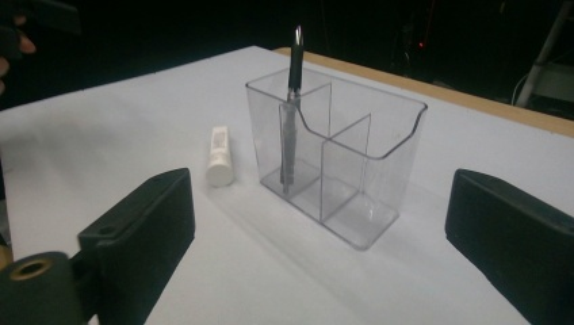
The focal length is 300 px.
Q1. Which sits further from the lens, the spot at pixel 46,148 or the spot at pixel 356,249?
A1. spot at pixel 46,148

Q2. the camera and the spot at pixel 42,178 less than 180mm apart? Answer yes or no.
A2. No

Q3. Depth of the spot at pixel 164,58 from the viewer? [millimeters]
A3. 1033

